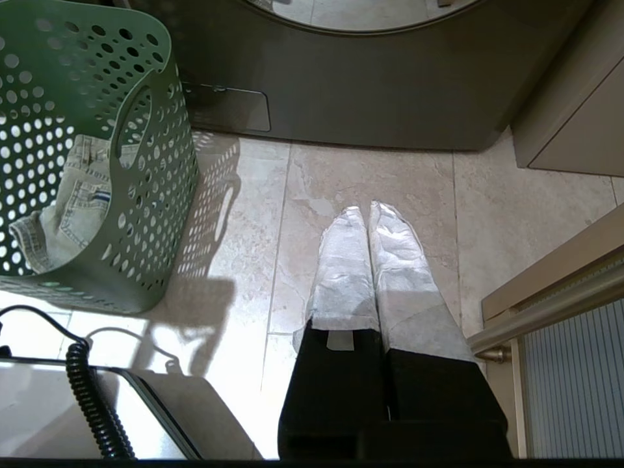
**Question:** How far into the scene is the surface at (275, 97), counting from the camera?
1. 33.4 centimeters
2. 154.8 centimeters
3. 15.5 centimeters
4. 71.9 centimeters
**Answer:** 4.

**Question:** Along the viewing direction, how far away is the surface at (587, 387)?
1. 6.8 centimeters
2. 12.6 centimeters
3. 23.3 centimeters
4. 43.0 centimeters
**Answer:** 4.

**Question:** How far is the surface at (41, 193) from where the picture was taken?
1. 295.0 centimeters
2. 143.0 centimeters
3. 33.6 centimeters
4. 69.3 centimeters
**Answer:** 4.

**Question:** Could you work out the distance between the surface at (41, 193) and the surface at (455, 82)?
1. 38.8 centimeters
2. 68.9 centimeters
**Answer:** 2.

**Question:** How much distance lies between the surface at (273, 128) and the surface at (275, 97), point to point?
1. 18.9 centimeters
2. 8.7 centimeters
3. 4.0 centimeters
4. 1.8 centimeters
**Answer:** 2.

